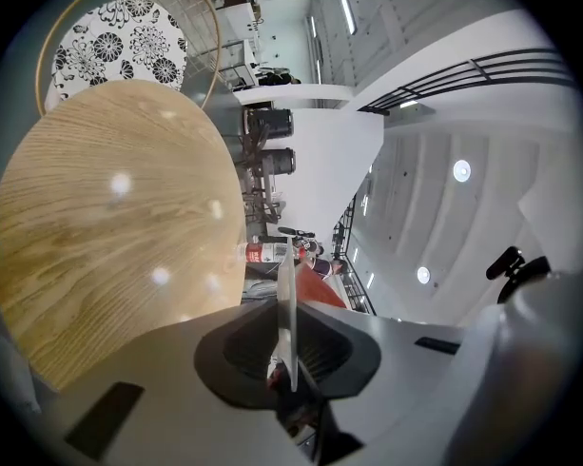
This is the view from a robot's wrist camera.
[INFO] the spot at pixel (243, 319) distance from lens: 7cm
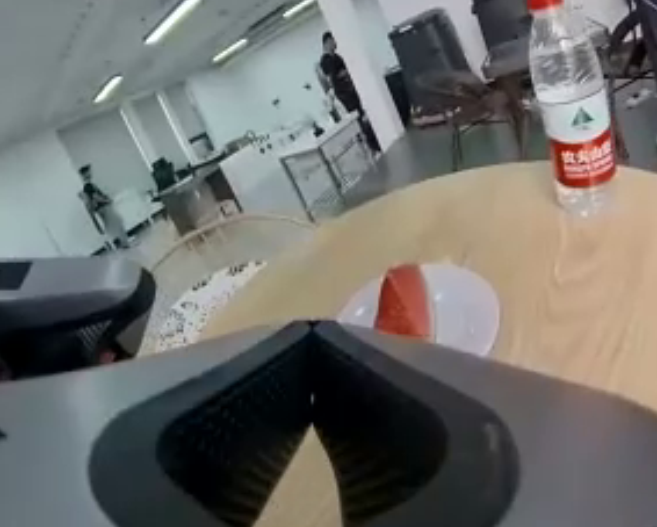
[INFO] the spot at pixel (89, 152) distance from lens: 490cm
